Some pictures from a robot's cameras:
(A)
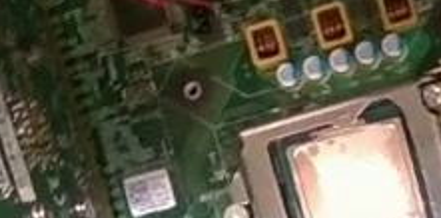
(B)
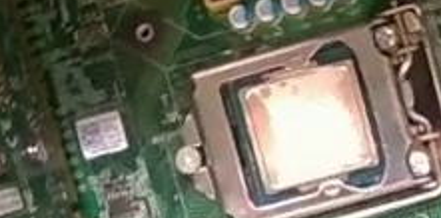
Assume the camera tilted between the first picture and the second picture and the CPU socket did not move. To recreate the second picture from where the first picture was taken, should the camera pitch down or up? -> Down.
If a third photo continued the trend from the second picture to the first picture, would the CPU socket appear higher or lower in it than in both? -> Lower.
